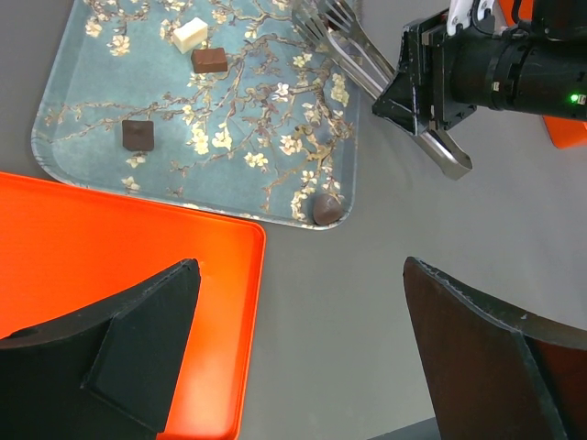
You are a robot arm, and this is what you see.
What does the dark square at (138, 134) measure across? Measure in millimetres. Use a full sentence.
From the image, the width of the dark square at (138, 134) is estimated at 27 mm.
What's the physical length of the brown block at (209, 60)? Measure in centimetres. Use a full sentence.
Taking its longest dimension, the brown block at (209, 60) measures about 3.6 cm.
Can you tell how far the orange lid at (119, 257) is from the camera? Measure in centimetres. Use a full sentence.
Measured from the camera, the orange lid at (119, 257) is 31.5 cm away.
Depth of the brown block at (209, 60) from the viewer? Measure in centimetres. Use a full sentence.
In camera coordinates, the brown block at (209, 60) has a depth of 37.0 cm.
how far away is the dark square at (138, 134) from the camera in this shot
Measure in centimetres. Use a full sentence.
The dark square at (138, 134) sits 32.7 cm from the camera.
